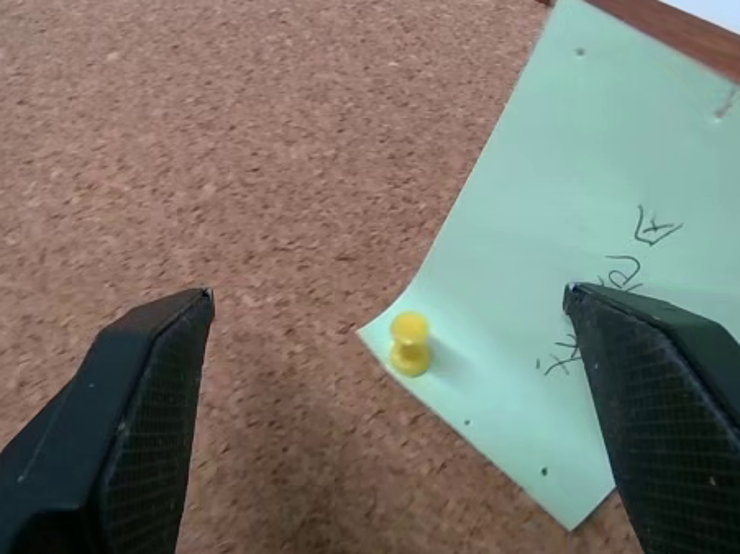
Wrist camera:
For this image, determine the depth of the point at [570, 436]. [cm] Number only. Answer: 11.7
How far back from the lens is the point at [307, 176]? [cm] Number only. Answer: 15.2
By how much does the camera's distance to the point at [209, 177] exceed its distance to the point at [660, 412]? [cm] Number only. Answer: 7.1
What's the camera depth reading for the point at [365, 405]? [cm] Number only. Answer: 12.2
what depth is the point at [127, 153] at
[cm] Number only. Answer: 15.7
